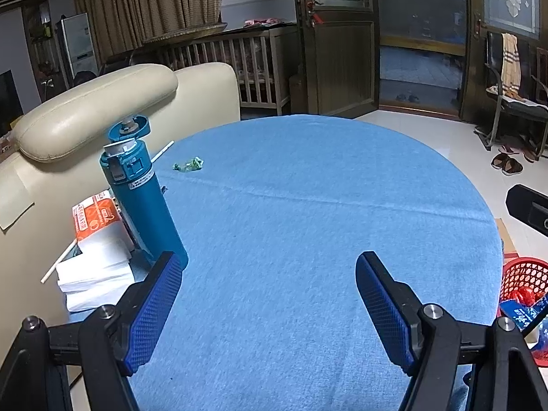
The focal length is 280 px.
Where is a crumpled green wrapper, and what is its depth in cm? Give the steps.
Pixel: (188, 165)
Opposite edges: (173, 169), (203, 162)
Apparent size = √((203 − 173)² + (169 − 162)²) = 31 px
Real size ≈ 7.9 cm
Depth = focal length × real size ÷ apparent size = 280 × 7.9 ÷ 31 = 71.4 cm
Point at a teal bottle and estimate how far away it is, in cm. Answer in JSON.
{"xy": [142, 197], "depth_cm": 30.6}
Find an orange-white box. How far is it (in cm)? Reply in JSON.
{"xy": [96, 217], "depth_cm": 39.7}
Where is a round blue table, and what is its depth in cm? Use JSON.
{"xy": [312, 211], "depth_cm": 50.1}
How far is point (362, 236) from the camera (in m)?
0.432
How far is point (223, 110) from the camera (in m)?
1.074
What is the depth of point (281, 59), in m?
2.211
